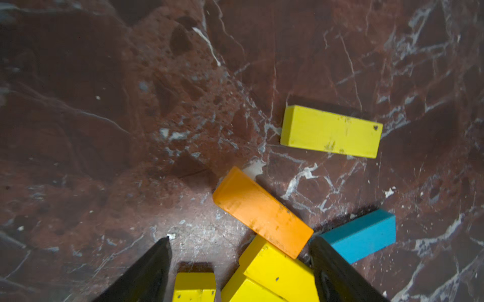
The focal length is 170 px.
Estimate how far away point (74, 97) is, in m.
0.102
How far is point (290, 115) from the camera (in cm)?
12.8
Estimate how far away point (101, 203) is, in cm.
11.3
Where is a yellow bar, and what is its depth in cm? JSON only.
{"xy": [315, 129], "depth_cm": 13.0}
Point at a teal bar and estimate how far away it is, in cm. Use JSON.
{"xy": [367, 234], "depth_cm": 16.0}
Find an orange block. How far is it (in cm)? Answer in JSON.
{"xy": [241, 197], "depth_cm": 12.4}
